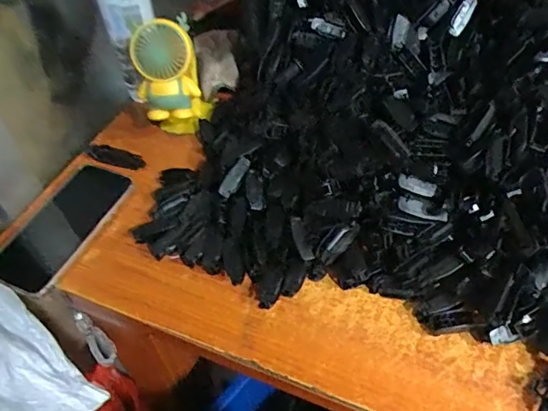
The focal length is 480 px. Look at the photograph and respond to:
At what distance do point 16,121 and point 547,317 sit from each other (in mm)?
732

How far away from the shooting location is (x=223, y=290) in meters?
0.460

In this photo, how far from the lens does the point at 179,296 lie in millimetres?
463

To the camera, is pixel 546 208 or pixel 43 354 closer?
pixel 546 208

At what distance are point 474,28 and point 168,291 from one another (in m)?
0.466

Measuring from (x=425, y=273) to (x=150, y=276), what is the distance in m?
0.267

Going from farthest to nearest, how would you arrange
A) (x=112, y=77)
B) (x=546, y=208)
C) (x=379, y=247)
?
(x=112, y=77)
(x=379, y=247)
(x=546, y=208)

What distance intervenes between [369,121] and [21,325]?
1.907ft

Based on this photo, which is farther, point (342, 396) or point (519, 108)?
point (519, 108)

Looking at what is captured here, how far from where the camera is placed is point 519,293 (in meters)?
0.400

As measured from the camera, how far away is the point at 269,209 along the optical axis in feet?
1.574

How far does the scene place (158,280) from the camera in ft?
1.564

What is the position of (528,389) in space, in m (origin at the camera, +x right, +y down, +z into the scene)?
(0.207, 0.150, 0.387)

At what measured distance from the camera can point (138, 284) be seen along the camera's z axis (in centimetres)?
47.5

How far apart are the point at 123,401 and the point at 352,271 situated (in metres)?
0.641

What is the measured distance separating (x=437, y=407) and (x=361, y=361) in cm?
6.9

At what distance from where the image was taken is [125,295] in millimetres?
467

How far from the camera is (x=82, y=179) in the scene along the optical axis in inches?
22.72

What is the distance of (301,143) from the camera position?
0.490m

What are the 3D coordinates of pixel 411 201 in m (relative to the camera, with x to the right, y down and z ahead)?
(0.128, -0.004, 0.442)

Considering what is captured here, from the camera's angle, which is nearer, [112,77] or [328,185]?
[328,185]

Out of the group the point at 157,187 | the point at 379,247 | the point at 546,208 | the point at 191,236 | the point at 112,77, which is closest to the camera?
the point at 546,208

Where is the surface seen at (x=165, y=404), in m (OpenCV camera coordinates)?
(-0.205, 0.374, 0.894)
